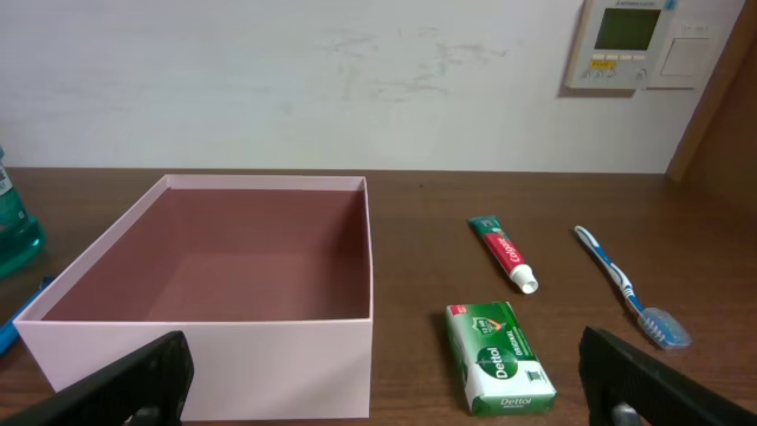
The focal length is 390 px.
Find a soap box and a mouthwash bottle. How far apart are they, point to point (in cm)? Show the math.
Soap box: at (509, 385), depth ≈ 25.2 cm
Mouthwash bottle: at (21, 236), depth ≈ 39.1 cm
Gap across the image ≈ 46.1 cm
Depth gap = 39.1 - 25.2 = 13.9 cm
Straight-line distance = sqrt(gap across the image^2 + depth gap^2) = sqrt(46.1^2 + 13.9^2) = 48.1 cm
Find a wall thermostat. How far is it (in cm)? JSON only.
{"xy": [623, 28], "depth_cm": 55.2}
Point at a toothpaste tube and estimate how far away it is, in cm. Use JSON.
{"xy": [485, 224], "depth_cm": 46.4}
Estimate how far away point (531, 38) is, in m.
0.55
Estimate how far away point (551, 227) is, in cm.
49.1
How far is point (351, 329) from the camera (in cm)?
21.5
